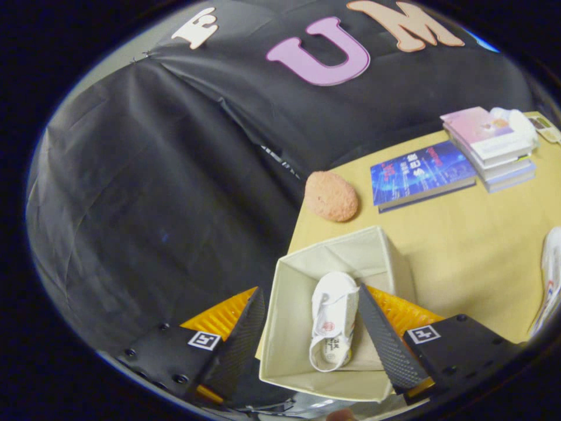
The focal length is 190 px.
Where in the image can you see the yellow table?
[476, 245]

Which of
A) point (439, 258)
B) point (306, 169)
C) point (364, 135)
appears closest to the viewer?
point (439, 258)

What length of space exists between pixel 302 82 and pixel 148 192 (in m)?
0.667

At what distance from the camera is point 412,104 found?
469 mm

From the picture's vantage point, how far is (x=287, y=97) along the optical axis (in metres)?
0.622

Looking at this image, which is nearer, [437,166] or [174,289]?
[437,166]

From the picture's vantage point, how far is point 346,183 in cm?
49.2

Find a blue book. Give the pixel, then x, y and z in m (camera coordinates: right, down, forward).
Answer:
(421, 173), at (0.327, -0.106, 0.358)

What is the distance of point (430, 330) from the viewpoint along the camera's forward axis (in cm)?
5.0

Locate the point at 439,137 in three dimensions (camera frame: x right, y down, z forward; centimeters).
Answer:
(48.9, -28.4, 41.2)

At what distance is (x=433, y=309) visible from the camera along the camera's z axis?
20.1 cm

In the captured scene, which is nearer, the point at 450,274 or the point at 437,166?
the point at 450,274

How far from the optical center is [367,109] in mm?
564

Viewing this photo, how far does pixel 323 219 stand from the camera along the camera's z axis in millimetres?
569

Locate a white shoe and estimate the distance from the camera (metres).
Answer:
(333, 318), 0.249 metres

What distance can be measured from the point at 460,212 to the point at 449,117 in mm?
325

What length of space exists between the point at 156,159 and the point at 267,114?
0.474m

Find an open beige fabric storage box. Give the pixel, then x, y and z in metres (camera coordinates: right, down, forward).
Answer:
[383,245], at (0.125, 0.049, 0.209)

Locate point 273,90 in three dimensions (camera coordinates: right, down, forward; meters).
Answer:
(-0.050, -0.533, 0.608)

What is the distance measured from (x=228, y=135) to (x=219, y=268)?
1.850ft

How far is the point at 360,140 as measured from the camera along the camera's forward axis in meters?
0.681
